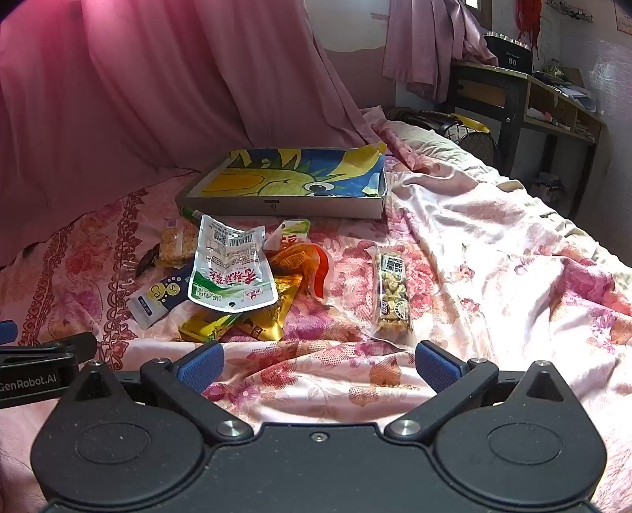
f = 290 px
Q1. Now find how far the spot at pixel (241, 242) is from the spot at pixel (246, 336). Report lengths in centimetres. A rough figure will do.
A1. Approximately 14 centimetres

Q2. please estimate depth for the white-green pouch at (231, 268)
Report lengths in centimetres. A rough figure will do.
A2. Approximately 33 centimetres

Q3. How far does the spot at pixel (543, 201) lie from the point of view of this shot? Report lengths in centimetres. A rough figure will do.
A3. Approximately 135 centimetres

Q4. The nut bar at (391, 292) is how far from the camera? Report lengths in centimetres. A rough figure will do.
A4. Approximately 30 centimetres

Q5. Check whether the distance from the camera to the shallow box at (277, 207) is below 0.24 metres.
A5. No

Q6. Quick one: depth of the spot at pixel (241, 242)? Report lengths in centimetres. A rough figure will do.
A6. Approximately 38 centimetres

